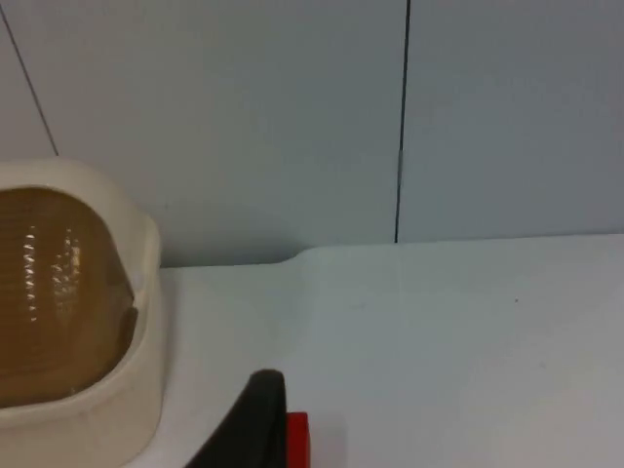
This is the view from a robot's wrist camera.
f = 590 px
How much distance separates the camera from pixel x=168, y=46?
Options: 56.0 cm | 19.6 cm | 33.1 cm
56.0 cm
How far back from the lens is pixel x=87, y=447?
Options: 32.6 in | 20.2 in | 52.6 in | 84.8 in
20.2 in
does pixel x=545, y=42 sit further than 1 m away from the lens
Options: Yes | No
No
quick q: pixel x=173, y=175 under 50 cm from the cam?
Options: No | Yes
No
